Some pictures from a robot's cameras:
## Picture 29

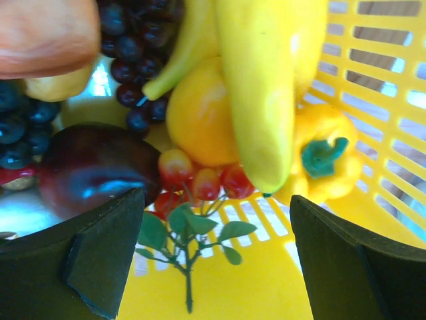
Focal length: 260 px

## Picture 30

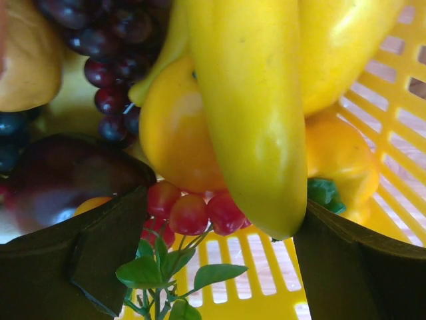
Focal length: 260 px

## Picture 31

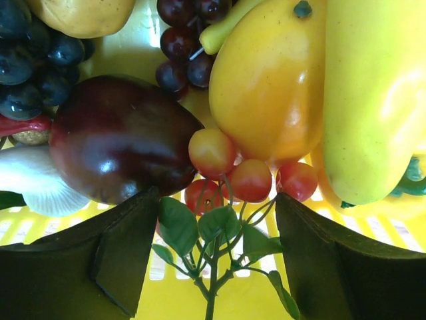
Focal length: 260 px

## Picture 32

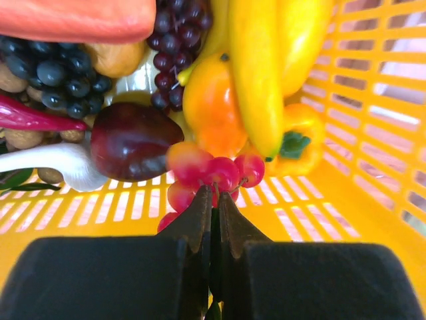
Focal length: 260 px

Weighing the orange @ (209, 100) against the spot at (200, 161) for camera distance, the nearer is the spot at (200, 161).
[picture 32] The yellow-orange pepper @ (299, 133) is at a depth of 9 inches.
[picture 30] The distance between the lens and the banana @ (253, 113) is 3 inches.
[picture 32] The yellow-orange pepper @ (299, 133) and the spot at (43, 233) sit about 9 inches from each other.
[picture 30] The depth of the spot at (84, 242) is 3 inches.
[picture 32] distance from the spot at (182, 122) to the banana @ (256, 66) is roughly 5 inches
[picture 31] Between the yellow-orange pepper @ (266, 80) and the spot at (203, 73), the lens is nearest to the yellow-orange pepper @ (266, 80).
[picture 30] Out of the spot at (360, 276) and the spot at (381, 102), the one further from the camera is the spot at (381, 102).
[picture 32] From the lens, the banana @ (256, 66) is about 7 inches away.
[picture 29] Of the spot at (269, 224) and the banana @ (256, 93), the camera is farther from the spot at (269, 224).
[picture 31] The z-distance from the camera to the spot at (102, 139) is 5 inches.
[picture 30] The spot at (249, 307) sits 6 inches from the camera.
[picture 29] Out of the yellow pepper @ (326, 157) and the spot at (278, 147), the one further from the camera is the yellow pepper @ (326, 157).
